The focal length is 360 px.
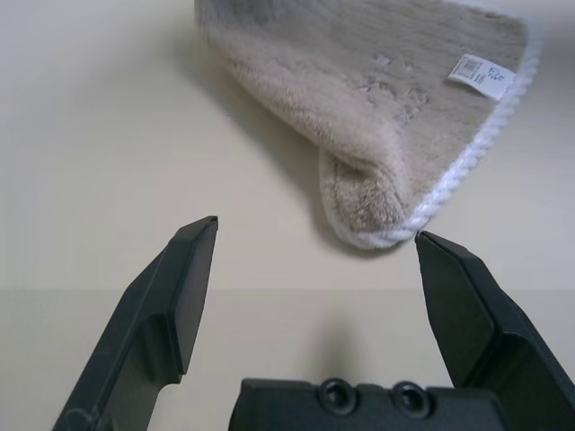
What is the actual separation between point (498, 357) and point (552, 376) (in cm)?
1.3

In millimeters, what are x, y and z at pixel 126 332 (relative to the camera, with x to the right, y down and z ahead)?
(-33, 23, 72)

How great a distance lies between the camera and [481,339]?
0.273 ft

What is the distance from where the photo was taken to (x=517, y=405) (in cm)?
7.6

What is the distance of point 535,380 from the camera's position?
0.07 meters

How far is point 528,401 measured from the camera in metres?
0.07

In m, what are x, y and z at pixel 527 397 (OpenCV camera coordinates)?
(0.050, 0.038, 0.074)

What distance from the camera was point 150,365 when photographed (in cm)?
8.0

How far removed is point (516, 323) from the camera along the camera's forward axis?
79 mm

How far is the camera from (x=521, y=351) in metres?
0.08

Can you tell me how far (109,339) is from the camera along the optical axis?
71 millimetres

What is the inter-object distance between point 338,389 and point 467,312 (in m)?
0.05

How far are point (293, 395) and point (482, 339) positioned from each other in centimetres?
5.1

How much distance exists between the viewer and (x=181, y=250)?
0.316 feet

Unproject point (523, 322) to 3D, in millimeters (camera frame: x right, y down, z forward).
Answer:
(53, 24, 79)
